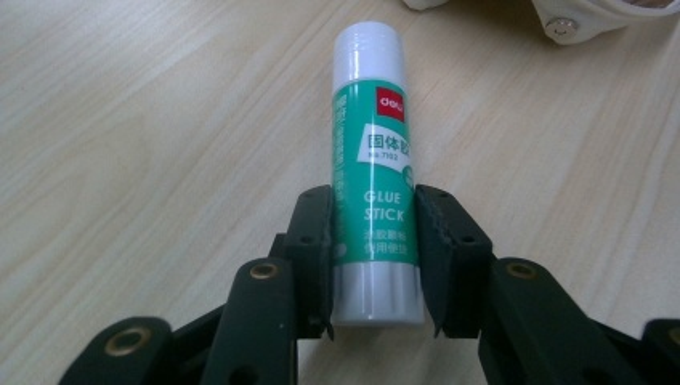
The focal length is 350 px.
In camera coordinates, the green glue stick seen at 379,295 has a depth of 8 centimetres.
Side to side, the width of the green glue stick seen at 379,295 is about 2 centimetres.
